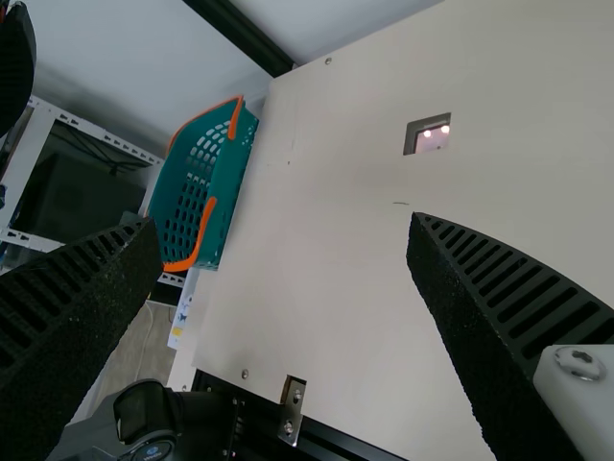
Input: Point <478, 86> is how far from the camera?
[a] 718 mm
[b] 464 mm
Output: b
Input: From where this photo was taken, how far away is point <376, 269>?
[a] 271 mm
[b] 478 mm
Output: b
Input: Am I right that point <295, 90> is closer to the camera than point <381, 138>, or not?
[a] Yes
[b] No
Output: b
